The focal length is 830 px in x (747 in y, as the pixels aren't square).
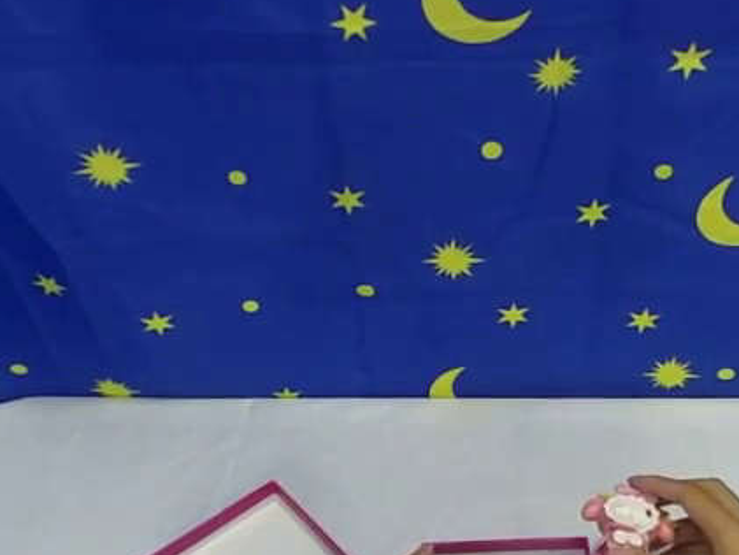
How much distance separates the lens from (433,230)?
652 mm

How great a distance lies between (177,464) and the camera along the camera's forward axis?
73.4cm

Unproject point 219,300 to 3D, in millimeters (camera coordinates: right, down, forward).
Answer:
(-124, 21, 706)

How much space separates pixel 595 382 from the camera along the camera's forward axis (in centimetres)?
73.5

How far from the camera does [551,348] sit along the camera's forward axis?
2.355 feet

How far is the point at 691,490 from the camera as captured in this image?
19.98 inches

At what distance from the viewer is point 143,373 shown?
77.4 centimetres

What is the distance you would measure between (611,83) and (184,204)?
326 mm

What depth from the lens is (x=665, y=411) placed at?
2.349 feet

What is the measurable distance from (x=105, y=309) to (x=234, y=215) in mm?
154

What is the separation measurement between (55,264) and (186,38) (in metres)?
0.24

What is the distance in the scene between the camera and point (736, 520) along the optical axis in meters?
0.49

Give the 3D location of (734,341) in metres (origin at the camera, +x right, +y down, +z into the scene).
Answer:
(0.310, 0.060, 0.683)

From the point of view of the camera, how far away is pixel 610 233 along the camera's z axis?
2.077 ft

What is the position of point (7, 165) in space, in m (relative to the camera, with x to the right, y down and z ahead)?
(-0.252, -0.087, 0.605)
